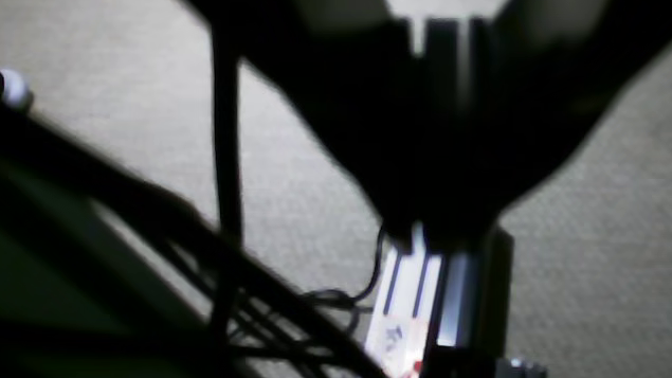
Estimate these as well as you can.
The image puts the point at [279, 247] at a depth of 65.3 cm.
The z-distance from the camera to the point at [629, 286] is 52.4 cm.
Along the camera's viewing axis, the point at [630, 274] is 53.0 cm out.
